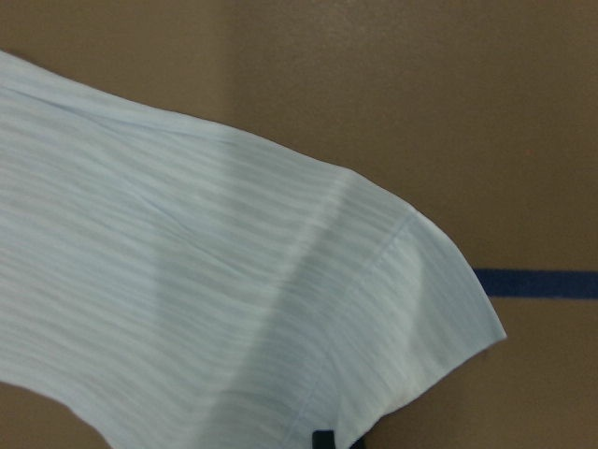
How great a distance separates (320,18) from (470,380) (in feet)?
0.457

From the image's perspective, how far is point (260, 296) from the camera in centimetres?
15.7

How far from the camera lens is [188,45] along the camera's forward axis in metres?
0.155

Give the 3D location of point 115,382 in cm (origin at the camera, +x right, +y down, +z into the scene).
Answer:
(-7.0, 6.0, 16.4)

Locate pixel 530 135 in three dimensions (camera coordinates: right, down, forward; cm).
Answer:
(8.0, -3.0, 14.9)

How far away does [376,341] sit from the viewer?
0.152 metres

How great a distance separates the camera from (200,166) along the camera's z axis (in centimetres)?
15.7

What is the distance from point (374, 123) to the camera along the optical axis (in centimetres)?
15.3

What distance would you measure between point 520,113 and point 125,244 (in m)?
0.149

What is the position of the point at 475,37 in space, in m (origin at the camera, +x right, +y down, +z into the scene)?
(0.060, -0.064, 0.148)

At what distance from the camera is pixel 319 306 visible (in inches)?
6.13

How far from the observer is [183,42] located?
0.510 ft

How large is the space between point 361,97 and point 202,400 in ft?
0.409

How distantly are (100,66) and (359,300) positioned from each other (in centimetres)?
12.7

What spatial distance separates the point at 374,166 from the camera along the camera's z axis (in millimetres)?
153

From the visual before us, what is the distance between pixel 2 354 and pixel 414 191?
0.169 meters

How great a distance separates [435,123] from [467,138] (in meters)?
0.012

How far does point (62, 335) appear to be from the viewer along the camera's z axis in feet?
0.540
